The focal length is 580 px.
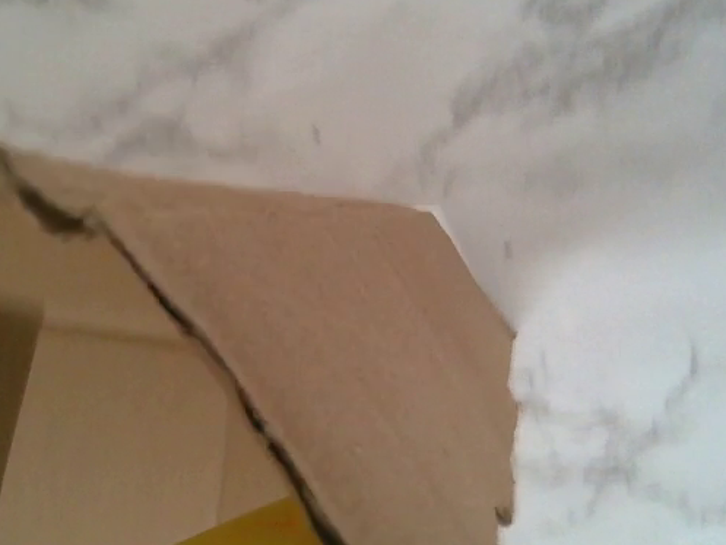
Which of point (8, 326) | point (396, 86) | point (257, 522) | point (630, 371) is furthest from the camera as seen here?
point (8, 326)

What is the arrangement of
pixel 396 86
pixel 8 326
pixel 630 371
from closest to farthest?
pixel 630 371 < pixel 396 86 < pixel 8 326

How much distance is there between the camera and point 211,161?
0.684ft

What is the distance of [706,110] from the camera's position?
172 mm

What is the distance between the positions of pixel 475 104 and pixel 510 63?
1.6cm

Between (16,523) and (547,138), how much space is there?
0.792 ft

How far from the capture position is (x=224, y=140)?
8.17 inches

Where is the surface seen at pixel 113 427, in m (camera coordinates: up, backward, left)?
(-0.058, -0.208, 0.094)

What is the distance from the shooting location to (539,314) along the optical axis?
0.18 meters

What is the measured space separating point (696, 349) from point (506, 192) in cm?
7.0

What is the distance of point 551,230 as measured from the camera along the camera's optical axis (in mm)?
180

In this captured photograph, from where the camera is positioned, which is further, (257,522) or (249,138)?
(249,138)

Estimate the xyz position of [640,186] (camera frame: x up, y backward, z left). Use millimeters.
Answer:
(25, -175, -81)

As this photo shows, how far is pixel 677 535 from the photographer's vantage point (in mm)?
166

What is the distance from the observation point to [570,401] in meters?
0.17

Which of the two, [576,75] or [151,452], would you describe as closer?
[576,75]

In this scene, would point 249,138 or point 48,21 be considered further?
point 48,21

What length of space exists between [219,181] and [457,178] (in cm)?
8.4

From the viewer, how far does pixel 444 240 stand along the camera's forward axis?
0.18 m

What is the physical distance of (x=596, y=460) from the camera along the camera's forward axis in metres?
0.17

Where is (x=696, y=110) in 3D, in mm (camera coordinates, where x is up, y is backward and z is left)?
(46, -173, -95)

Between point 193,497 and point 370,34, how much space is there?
0.17 meters

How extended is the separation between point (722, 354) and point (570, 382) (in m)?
0.04
